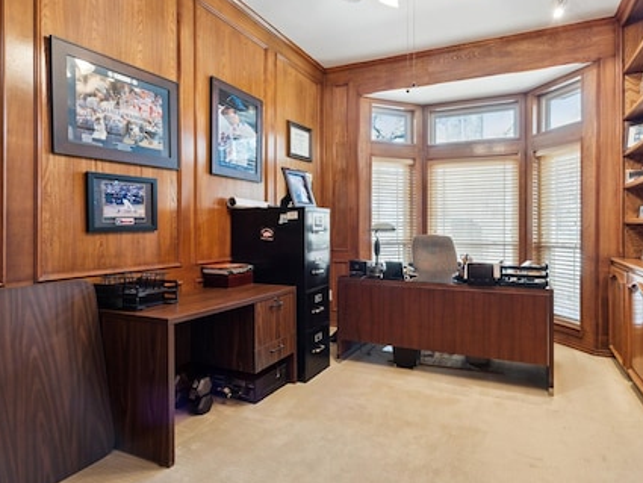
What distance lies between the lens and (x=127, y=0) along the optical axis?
257 cm

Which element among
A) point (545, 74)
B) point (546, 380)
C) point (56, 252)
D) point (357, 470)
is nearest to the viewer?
point (357, 470)

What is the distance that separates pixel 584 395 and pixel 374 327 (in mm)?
1691

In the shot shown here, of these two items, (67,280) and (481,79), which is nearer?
(67,280)

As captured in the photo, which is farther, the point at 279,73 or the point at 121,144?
the point at 279,73

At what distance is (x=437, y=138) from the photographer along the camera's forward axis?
4.85 metres

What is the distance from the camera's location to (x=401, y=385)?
9.59ft

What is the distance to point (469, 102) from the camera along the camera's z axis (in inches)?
180

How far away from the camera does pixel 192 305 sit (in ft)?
7.77

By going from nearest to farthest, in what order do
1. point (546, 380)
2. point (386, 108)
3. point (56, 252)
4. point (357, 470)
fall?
point (357, 470) < point (56, 252) < point (546, 380) < point (386, 108)

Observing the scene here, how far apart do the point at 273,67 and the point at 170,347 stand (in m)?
2.92

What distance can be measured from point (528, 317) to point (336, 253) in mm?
2485

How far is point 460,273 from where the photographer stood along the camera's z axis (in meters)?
3.19

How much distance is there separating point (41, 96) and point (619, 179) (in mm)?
4305

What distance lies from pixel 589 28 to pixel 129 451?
4.89 m

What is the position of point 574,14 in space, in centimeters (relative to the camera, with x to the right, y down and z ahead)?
(232, -207, 313)

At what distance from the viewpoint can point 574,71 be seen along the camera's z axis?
3533 mm

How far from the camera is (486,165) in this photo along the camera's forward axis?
14.8ft

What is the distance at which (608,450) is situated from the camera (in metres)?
1.89

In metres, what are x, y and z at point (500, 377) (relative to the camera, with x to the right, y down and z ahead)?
(1.48, 1.12, 2.94)

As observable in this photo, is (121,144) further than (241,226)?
No

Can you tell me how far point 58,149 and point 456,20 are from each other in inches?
130

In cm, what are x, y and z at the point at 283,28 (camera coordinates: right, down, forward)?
(-34, -210, 377)
